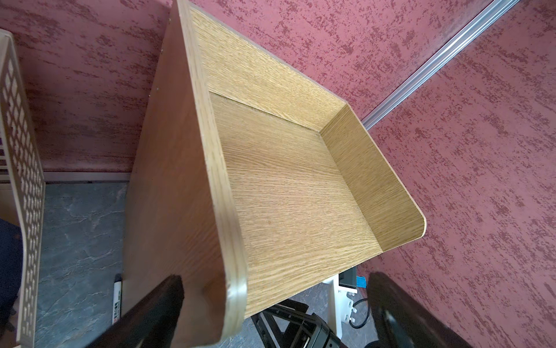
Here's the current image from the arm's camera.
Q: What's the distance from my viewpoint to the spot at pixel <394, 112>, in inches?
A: The camera sees the spot at pixel <394, 112> at a depth of 27.8 inches.
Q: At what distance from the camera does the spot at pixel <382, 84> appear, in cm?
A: Seen from the camera, the spot at pixel <382, 84> lies at a depth of 61.7 centimeters.
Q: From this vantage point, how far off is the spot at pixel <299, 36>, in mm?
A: The camera is separated from the spot at pixel <299, 36> by 367 millimeters.
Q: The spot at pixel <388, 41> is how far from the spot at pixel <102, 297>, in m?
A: The vector from the spot at pixel <102, 297> to the spot at pixel <388, 41> has a length of 0.764 meters.
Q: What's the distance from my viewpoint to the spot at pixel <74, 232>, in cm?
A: Looking through the camera, the spot at pixel <74, 232> is about 35.2 centimeters away.
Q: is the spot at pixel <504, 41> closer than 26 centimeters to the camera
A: No
